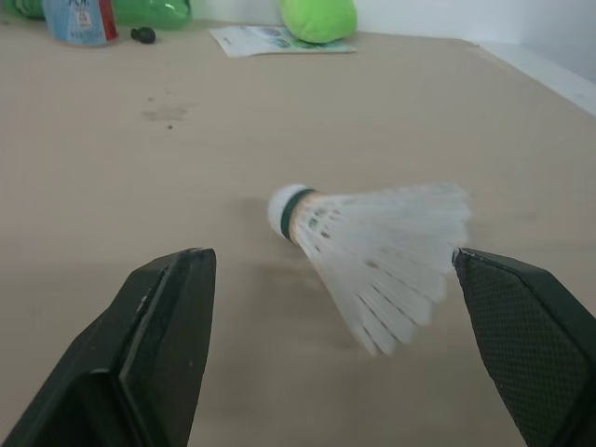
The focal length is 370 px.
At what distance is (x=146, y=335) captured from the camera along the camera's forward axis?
61 mm

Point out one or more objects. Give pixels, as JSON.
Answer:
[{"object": "white shuttlecock", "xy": [373, 246]}]

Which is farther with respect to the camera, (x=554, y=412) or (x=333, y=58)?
(x=333, y=58)

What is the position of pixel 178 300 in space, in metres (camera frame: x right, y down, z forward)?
(-0.024, 0.015, 0.071)

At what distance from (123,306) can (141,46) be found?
421mm

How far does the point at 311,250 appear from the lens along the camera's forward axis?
0.478ft

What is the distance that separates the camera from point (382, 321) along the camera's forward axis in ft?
0.440

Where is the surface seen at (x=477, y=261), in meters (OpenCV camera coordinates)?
(0.045, 0.009, 0.093)

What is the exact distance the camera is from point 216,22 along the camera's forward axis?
495mm

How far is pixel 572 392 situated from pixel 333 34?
0.481 metres

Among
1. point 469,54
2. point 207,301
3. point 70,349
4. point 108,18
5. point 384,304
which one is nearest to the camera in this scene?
point 70,349

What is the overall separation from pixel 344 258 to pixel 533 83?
47.1cm

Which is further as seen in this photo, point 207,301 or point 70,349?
point 207,301

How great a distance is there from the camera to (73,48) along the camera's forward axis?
37.6 cm

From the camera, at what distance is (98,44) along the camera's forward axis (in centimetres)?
37.7

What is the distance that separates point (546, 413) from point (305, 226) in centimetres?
9.8

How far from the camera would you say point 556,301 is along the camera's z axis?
0.068 metres

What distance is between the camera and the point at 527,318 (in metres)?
0.071
